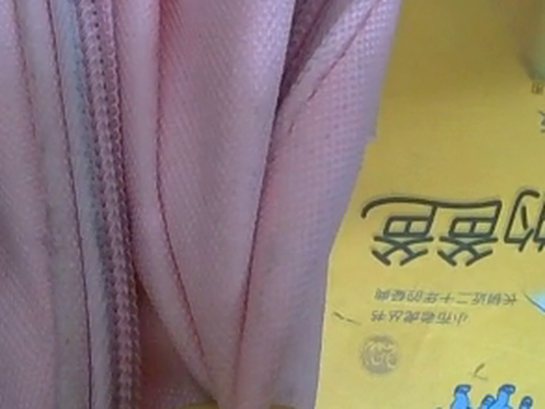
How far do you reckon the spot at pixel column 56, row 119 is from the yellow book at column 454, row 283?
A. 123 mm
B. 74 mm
A.
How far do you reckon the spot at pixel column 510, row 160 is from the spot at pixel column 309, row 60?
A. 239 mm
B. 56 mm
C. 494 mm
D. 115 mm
D.
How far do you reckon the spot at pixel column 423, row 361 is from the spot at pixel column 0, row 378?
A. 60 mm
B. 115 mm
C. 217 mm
B.
